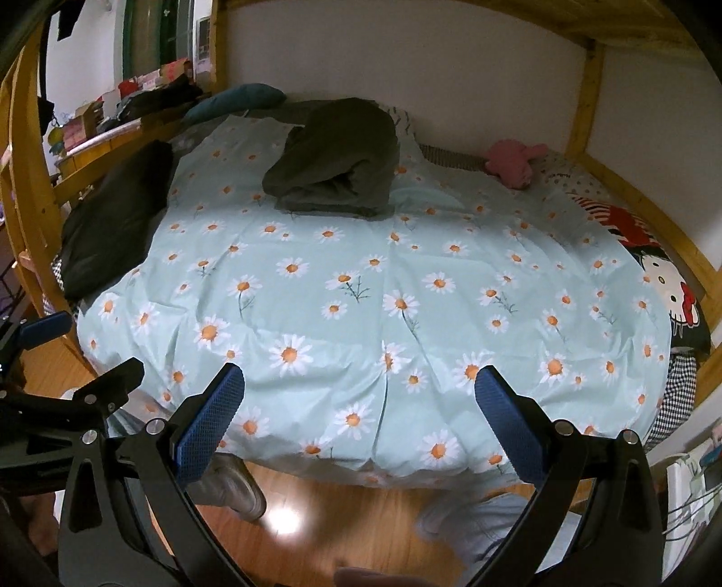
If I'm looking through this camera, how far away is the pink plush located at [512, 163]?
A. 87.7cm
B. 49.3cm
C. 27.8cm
A
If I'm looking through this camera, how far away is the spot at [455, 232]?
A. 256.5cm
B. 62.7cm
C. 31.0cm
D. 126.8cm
B
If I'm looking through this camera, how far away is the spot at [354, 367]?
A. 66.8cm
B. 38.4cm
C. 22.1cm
B
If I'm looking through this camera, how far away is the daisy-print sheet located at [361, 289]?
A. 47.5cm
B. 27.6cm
A
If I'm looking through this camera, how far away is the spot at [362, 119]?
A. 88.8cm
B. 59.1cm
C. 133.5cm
B
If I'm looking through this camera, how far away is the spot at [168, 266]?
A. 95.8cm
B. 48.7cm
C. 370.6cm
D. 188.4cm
B
